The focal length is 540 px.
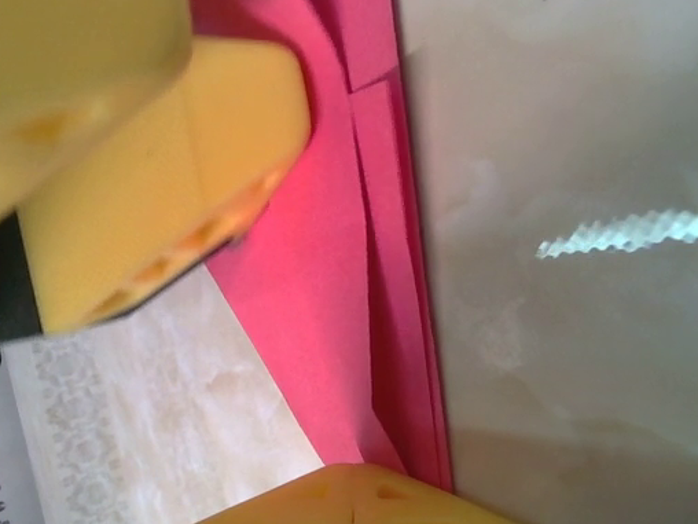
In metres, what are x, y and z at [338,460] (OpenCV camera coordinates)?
(-0.002, 0.038, 0.101)

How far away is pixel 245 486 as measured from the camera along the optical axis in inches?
5.45

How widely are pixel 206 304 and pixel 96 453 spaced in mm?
207

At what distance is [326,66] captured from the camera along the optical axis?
83 mm

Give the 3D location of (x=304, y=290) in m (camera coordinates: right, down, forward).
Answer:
(-0.008, 0.005, 0.101)

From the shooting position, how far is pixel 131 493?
0.244 metres

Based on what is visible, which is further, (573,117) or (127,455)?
(127,455)

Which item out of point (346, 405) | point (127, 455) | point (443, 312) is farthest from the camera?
point (127, 455)

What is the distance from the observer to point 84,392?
28.5 centimetres

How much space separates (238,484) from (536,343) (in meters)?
0.106

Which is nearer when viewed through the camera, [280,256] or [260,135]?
[260,135]

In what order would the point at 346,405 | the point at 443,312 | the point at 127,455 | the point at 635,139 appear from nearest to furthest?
the point at 635,139
the point at 443,312
the point at 346,405
the point at 127,455

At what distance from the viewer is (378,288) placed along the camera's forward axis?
84 mm

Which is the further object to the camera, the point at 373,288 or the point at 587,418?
the point at 373,288

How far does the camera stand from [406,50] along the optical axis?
73 millimetres

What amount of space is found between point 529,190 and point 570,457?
32 mm

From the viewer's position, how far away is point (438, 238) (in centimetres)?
7.3

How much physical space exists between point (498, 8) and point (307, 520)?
6.6 cm

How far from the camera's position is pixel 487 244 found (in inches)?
2.65

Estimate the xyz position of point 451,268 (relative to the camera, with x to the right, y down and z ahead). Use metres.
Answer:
(0.014, 0.001, 0.073)

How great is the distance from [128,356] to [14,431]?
1.889ft

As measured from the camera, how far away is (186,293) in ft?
0.483
